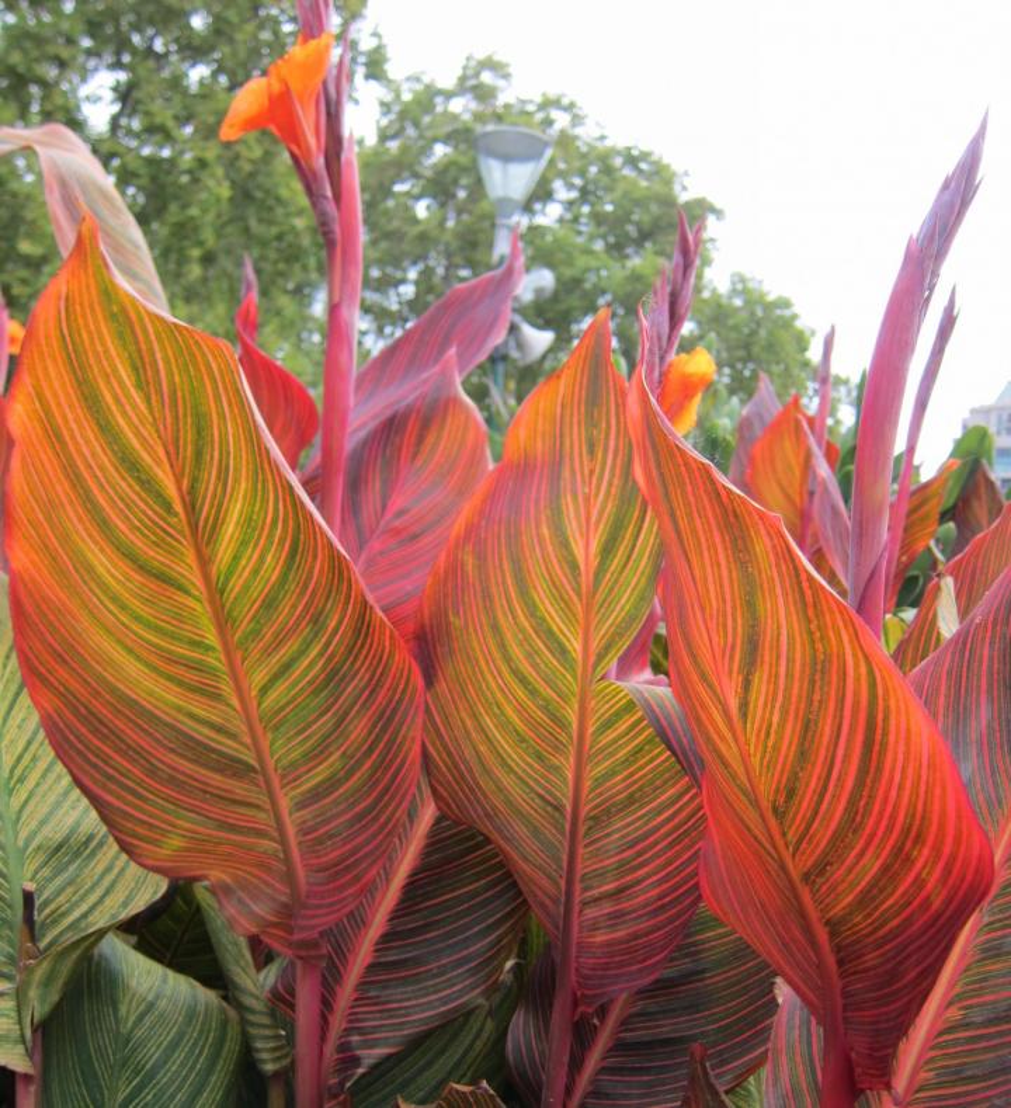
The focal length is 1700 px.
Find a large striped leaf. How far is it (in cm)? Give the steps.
Location: (558, 697)
Endpoints: (535, 393), (558, 1101)
Span in pixels = √((558 - 535)² + (1101 - 393)²) = 708 px
Physical span ≈ 44.1 cm
Distance = focal length × physical span / span in pixels = 1700 × 44.1 / 708 = 105.9 cm
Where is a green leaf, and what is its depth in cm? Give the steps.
Location: (139, 1038)
Endpoints: (45, 1027), (242, 1051)
Span in pixels = √((242 - 45)² + (1051 - 1027)²) = 198 px
Physical span ≈ 13.3 cm
Distance = focal length × physical span / span in pixels = 1700 × 13.3 / 198 = 114.2 cm
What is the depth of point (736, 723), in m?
0.905
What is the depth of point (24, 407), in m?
0.932
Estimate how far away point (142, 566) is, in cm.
96.5
